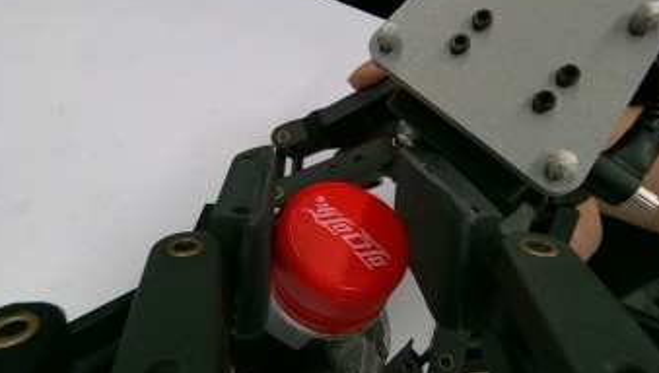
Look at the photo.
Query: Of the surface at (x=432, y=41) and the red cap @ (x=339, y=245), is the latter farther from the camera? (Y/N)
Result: N
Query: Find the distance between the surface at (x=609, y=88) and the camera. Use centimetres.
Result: Roughly 10.8 centimetres.
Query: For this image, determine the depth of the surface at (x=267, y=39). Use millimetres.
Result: I'd say 426 millimetres.
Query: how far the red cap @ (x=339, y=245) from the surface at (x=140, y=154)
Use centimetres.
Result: They're about 26.4 centimetres apart.
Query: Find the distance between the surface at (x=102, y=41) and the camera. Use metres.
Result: It's roughly 0.366 metres from the lens.
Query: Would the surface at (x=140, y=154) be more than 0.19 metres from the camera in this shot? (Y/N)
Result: Y
